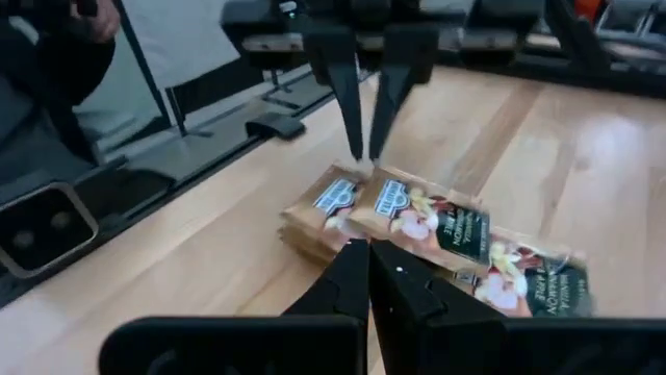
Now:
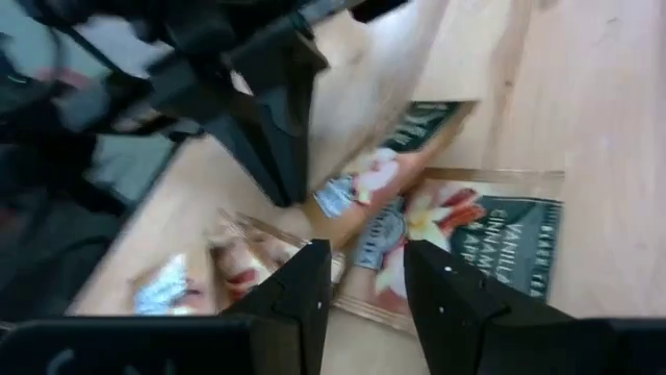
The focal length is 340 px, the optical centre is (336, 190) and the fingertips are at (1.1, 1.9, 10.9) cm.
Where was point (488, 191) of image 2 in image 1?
[540, 252]
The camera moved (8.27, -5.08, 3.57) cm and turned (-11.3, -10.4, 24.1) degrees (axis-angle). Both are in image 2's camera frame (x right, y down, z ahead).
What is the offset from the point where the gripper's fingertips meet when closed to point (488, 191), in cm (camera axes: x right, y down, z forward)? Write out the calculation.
Match in image 1: (540, 252)
Lens distortion: small
With the camera's turn undone = (540, 252) rotated by (11.3, 10.4, -24.1) degrees = (631, 74)
Disparity in x = 631 − 488 = 143 px
Pixels from centre = 631 − 336 = 295 px
Depth = (focal length × move right − pixels from centre × move ahead) / disparity = (340 × 8.27 − 295 × 3.57) / 143 = (2811.8 − 1053.15) / 143 = 1758.65 / 143 = 12.3 cm
Right of the camera = (x − centre x) × depth / focal length = (488 − 336) × 12.3 / 340 = 5.5 cm
Down from the camera = (y − centre y) × depth / focal length = (191 − 190) × 12.3 / 340 = 0.0 cm
From the fingertips = (right, down, depth) − fingertips = (5.5, 0.0, 12.3) − (1.1, 1.9, 10.9) = (4.4, -1.9, 1.4) cm
Between the fingers? no
